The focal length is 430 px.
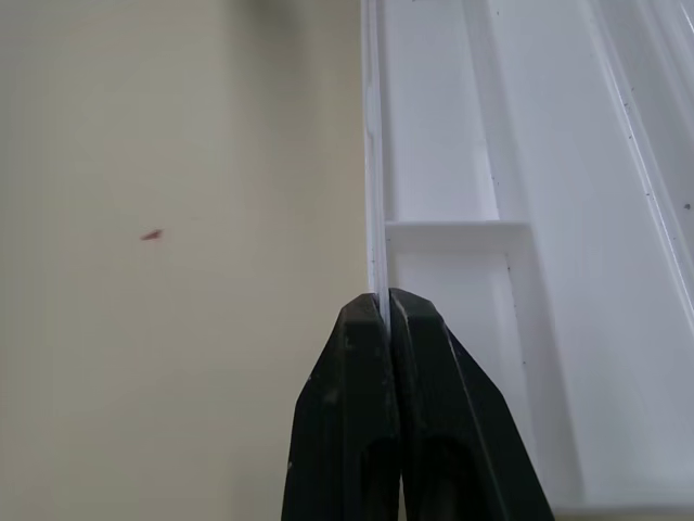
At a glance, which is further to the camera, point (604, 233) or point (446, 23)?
point (446, 23)

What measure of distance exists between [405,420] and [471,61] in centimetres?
13.6

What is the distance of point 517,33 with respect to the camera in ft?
0.51

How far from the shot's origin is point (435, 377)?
0.07 meters

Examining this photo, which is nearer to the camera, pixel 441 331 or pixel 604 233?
pixel 441 331

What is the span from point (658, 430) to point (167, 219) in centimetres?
16.0

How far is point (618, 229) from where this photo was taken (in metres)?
0.13

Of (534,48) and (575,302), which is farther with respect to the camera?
(534,48)

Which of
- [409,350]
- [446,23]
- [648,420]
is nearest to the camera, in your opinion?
[409,350]

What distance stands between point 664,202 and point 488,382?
104 mm

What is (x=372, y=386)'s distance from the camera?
0.07 meters

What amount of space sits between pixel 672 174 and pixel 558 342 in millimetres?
67

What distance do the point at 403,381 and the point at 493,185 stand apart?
88mm

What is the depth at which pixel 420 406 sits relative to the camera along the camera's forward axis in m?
0.06

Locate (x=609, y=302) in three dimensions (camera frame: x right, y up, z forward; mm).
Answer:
(76, -12, 119)

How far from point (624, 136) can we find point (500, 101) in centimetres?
4.1

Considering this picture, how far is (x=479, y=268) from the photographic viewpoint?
12.5 cm

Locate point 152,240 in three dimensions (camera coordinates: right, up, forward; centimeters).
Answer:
(-6.6, 0.7, 15.0)

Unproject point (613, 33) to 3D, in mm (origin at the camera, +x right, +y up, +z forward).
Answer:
(98, 81, 152)

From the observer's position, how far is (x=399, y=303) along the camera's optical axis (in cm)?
8.4

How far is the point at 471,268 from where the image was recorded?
125mm

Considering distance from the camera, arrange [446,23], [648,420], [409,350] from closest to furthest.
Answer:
[409,350] < [648,420] < [446,23]

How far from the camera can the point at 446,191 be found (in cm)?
13.4
